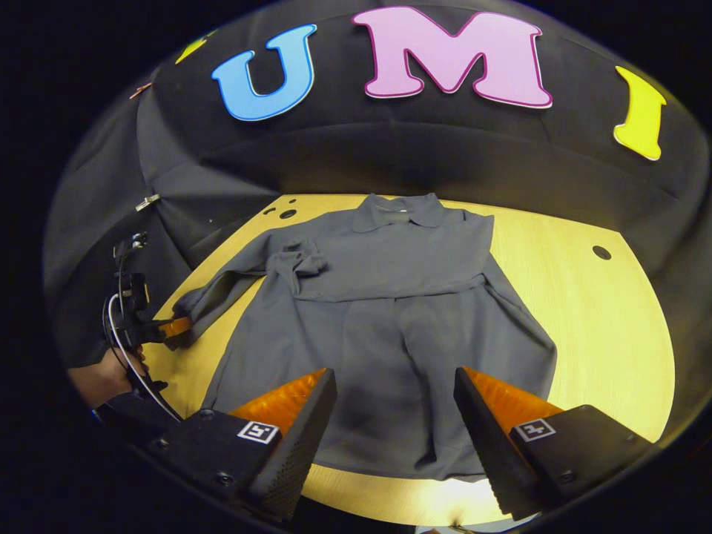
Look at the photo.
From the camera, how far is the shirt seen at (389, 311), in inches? Its depth is about 14 inches.
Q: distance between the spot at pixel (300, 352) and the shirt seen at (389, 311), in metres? Somewhere around 0.15 metres.
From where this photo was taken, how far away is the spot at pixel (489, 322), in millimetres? Close to 289 millimetres.
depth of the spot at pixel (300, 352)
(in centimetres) Estimated at 33 centimetres.
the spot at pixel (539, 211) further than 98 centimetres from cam no
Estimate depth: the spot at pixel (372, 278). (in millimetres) That's 410 millimetres.
